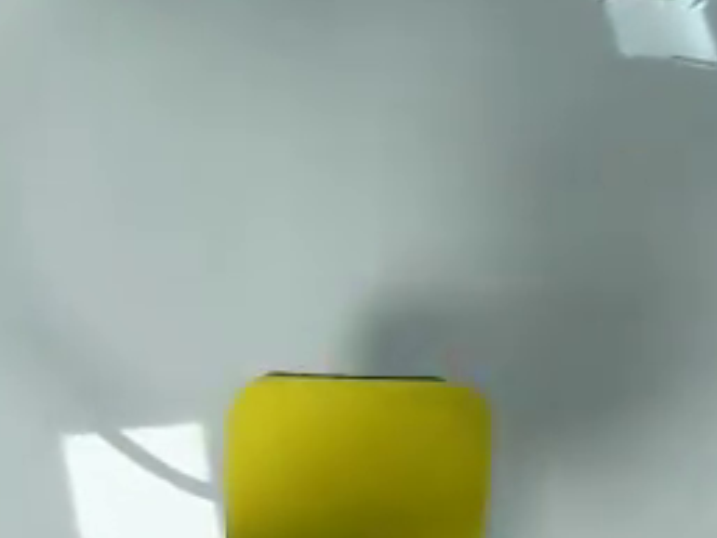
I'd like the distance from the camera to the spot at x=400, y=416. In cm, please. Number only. 10.7
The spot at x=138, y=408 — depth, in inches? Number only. 7.3
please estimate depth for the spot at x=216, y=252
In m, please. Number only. 0.194
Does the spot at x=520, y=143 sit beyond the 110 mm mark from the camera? Yes
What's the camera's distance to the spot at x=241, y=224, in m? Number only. 0.196
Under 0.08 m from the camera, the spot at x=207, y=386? No
